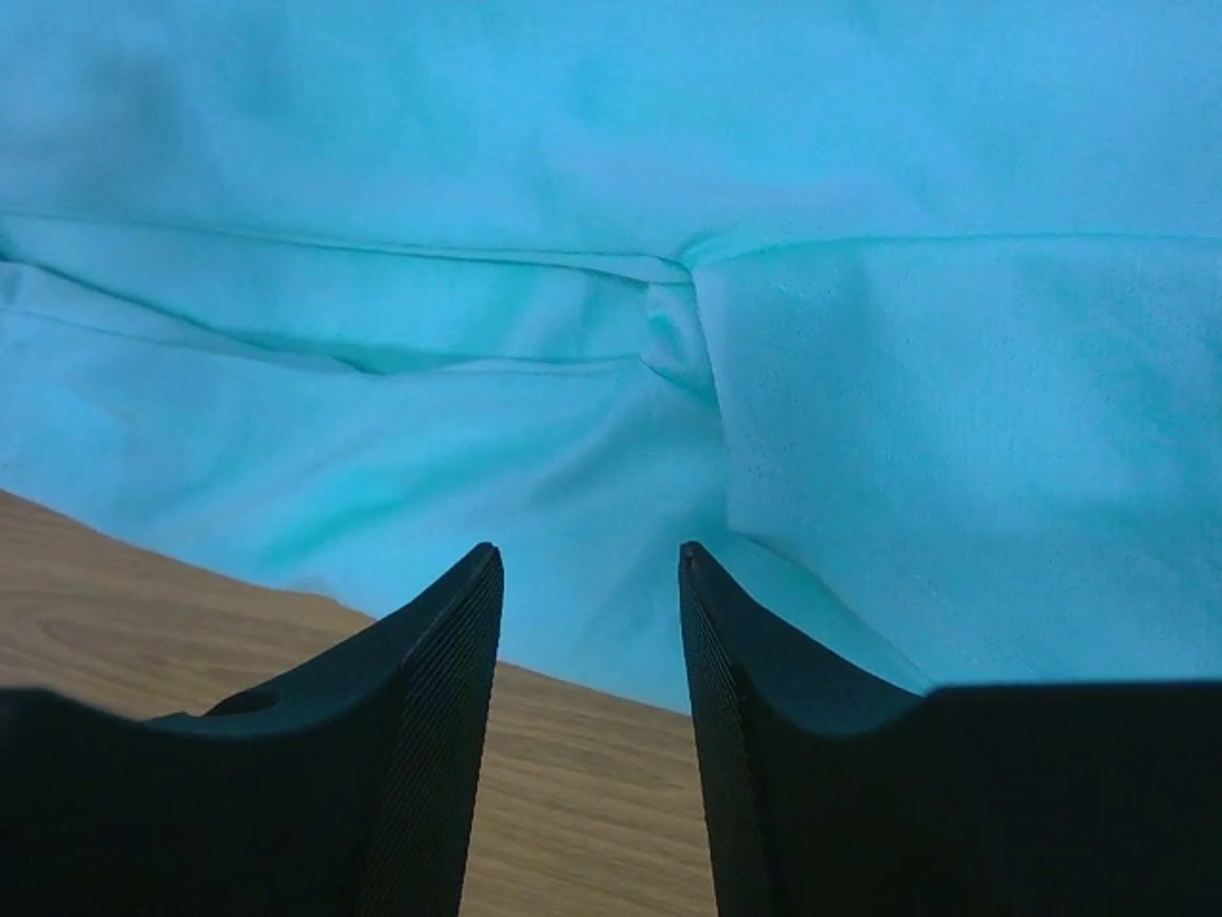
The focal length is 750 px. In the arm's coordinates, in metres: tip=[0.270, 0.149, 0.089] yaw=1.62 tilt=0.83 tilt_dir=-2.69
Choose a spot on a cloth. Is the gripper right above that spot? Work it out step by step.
Cloth: pixel (833, 291)
Where the gripper would land: (678, 509)
Gap right in the image: about 0.038 m
Gap up in the image: about 0.056 m
Image right, in the arm's axes = (cos(yaw), sin(yaw)) = (cos(1.62), sin(1.62)) = (-0.049, 0.999)
Image up, in the arm's axes = (-sin(yaw), cos(yaw)) = (-0.999, -0.049)
Move = gap right * image right + gap up * image up = 0.038 * (-0.049, 0.999) + 0.056 * (-0.999, -0.049) = (-0.058, 0.035) m
New position = tip + move = (0.270, 0.149) + (-0.058, 0.035) = (0.212, 0.184) m
Length of the move = sqrt((-0.058)^2 + 0.035^2) = 0.068 m
Lined up (within 0.02 m)? 0.068 >= 0.02, so no
